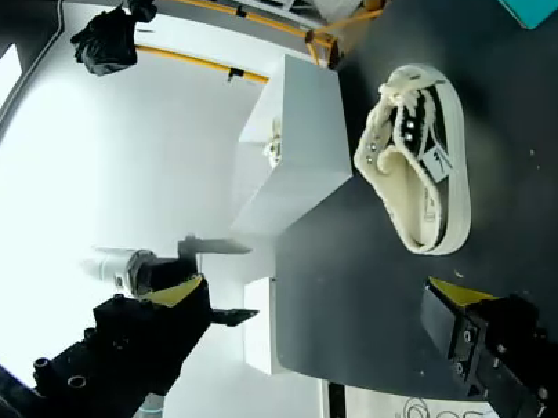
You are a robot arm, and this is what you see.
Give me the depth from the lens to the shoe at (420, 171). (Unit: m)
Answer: 0.26 m
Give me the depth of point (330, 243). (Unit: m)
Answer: 0.55 m
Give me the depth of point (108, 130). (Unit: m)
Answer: 1.63 m
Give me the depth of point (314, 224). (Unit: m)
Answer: 0.63 m
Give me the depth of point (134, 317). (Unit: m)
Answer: 0.08 m
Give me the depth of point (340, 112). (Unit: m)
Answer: 0.58 m
